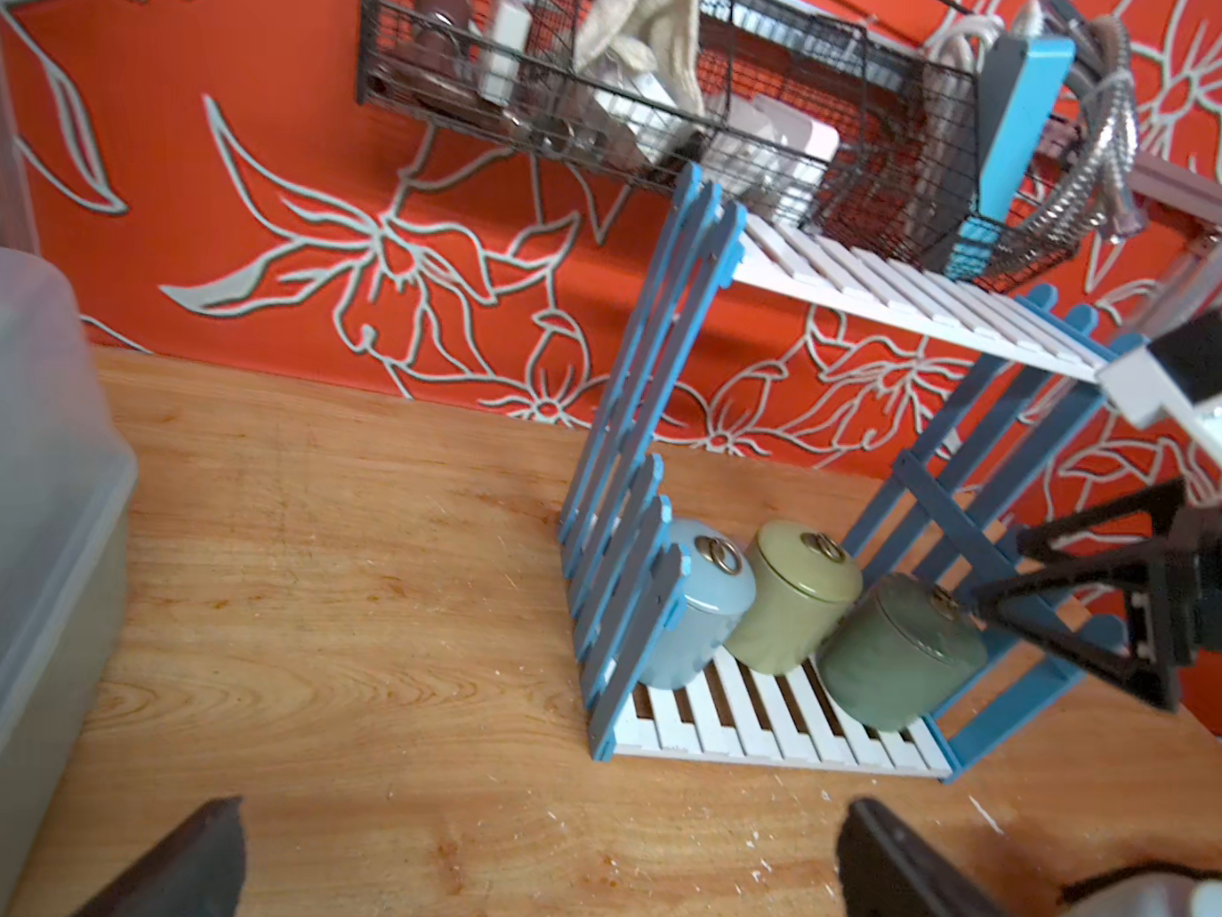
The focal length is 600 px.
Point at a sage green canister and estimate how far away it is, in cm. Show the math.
Location: (901, 654)
Endpoints: (844, 709), (954, 600)
Span in pixels = sqrt((954 - 844)^2 + (709 - 600)^2) = 155 px
True span: about 10.7 cm
Depth = focal length * true span / span in pixels = 600 * 10.7 / 155 = 41.4 cm
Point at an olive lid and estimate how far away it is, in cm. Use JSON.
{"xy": [806, 558], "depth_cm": 42.2}
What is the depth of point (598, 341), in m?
0.649
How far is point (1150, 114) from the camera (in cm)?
60.3
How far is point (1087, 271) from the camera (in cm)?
71.2
